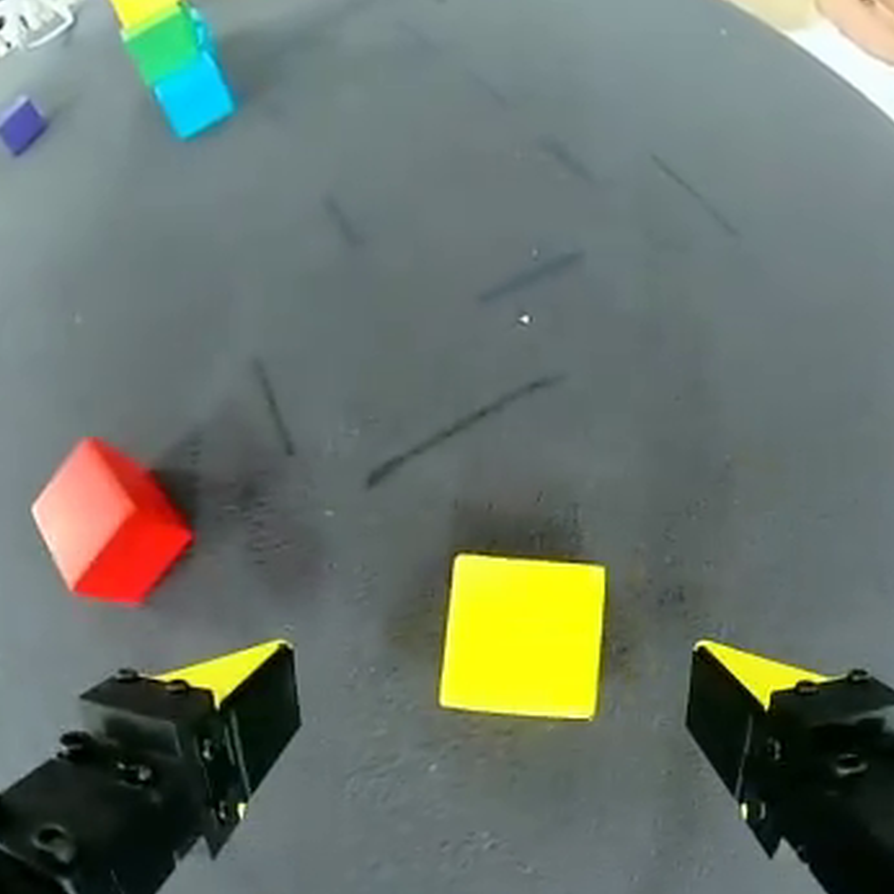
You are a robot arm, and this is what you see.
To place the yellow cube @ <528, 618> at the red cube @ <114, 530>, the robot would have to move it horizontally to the left in the image.
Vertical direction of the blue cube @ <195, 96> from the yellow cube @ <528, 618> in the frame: up
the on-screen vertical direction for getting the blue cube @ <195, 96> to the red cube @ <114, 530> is down
